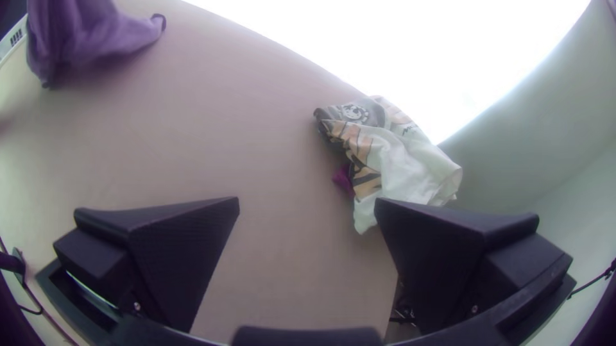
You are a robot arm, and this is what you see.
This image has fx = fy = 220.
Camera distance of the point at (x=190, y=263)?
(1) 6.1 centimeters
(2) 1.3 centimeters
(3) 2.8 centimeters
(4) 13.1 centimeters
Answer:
1
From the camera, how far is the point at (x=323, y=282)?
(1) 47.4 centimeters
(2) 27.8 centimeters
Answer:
2
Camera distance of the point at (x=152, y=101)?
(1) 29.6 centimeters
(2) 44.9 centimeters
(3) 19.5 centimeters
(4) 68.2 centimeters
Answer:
1
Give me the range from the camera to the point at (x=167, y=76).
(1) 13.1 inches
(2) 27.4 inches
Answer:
1
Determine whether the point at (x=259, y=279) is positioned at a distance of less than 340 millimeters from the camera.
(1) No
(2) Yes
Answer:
2
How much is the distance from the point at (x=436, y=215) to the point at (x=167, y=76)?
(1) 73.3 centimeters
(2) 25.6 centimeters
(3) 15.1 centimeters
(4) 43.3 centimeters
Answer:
4
